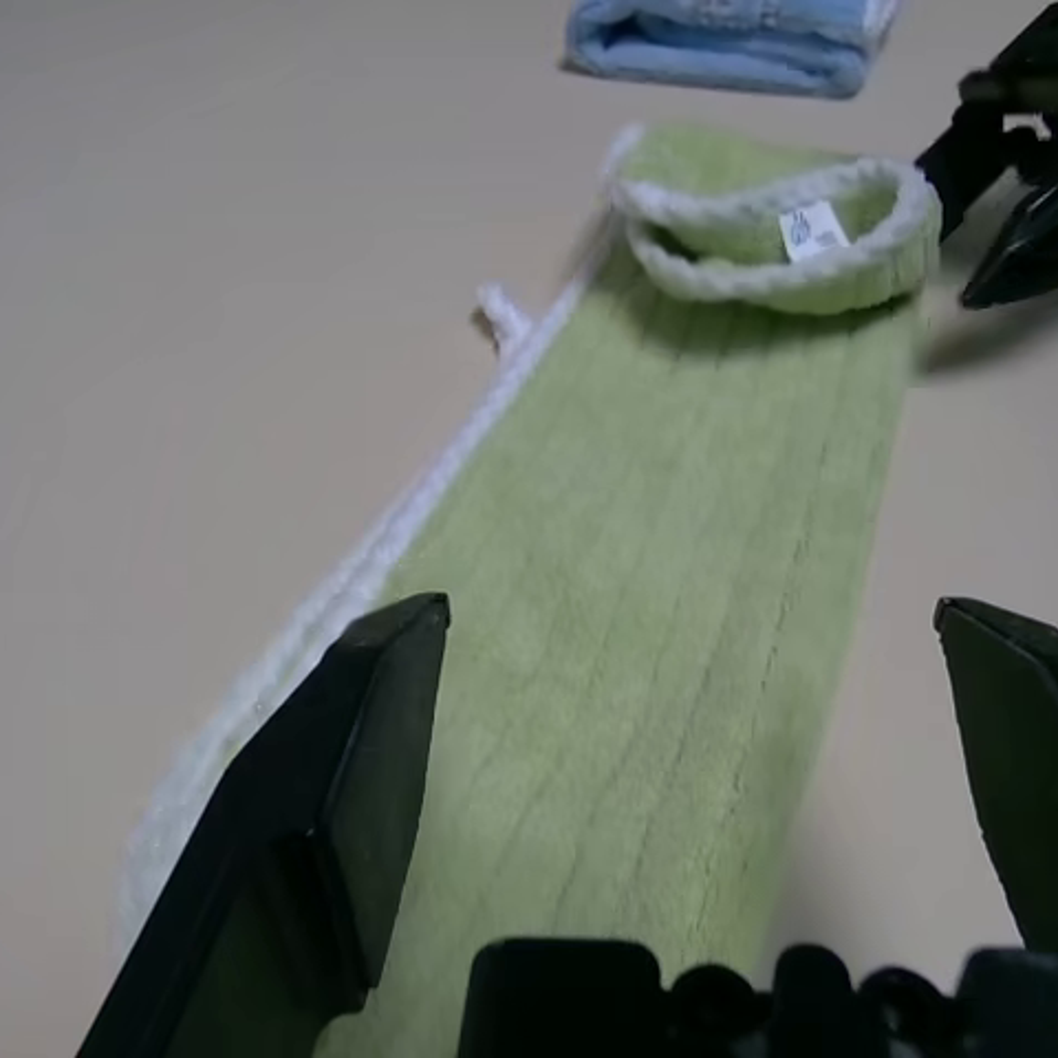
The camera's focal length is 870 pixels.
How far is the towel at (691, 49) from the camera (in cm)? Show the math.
Real span ≈ 17.3 cm
Endpoints: (567, 49), (878, 49)
Span in pixels = 878 - 567 = 311 px
Depth = focal length * real span / span in pixels = 870 * 17.3 / 311 = 48.4 cm
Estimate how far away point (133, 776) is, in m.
0.20
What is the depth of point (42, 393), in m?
0.31
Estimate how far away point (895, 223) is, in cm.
28.8
